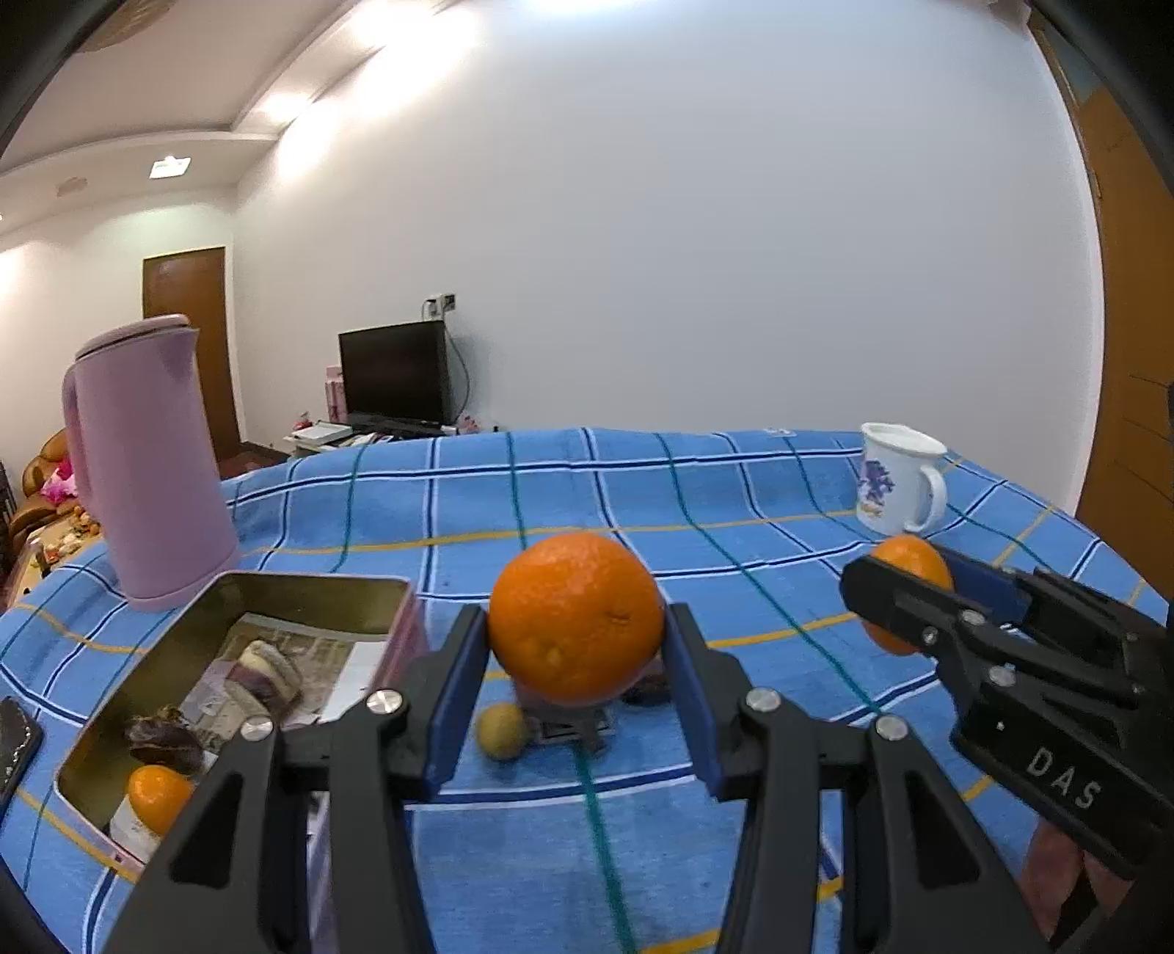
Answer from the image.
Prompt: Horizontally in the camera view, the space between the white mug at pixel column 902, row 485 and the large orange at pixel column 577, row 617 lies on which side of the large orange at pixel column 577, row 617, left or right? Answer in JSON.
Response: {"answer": "right"}

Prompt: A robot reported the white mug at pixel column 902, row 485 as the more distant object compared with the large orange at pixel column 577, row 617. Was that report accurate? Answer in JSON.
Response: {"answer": "yes"}

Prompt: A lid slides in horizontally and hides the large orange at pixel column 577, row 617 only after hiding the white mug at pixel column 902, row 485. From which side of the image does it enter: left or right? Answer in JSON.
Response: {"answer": "right"}

